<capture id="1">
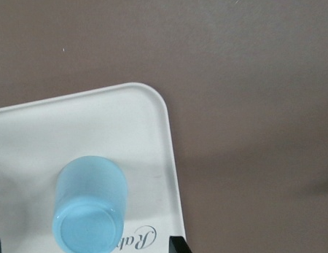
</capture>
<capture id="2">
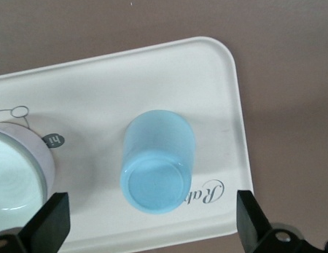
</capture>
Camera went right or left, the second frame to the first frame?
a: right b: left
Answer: a
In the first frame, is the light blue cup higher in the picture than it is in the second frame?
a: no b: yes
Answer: a
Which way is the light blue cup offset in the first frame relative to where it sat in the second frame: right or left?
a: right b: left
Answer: b
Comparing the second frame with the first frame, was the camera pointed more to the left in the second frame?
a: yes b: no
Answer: a
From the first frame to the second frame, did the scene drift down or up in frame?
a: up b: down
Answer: a
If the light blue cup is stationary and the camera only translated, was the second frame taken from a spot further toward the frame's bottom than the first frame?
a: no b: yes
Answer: b
